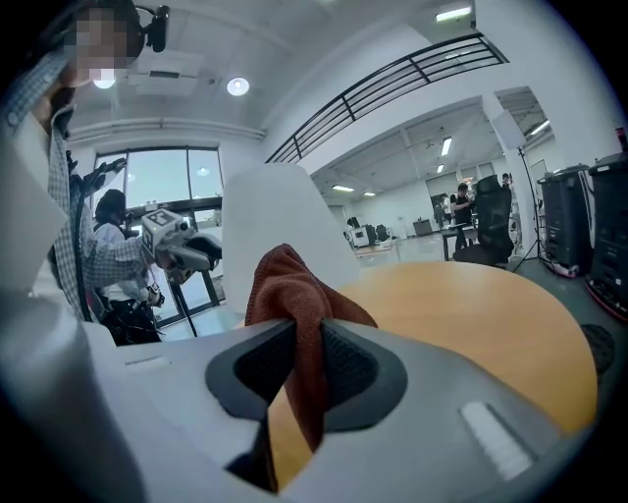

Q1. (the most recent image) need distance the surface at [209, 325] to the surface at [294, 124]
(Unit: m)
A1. 4.74 m

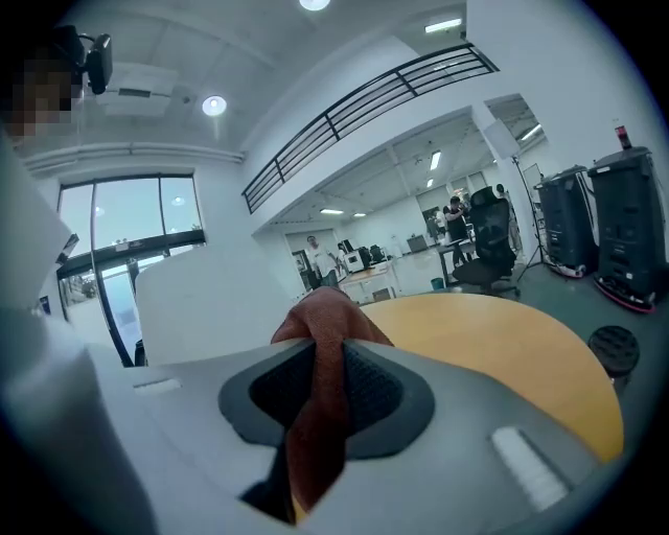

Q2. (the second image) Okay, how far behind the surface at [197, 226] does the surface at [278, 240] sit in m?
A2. 1.54 m

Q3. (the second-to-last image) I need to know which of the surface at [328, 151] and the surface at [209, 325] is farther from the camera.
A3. the surface at [328, 151]

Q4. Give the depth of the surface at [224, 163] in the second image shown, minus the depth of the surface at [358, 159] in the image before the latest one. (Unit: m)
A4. 0.65 m

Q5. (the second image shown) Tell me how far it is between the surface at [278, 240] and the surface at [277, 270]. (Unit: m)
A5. 0.90 m

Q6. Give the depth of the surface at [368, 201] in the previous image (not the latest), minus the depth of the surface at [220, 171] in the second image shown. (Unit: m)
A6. 2.48 m

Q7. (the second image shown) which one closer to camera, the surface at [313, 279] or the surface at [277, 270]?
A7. the surface at [277, 270]

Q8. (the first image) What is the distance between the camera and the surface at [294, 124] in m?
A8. 3.07 m

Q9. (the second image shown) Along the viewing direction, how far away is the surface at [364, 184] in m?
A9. 3.55 m

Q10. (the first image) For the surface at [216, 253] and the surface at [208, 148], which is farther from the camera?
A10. the surface at [208, 148]

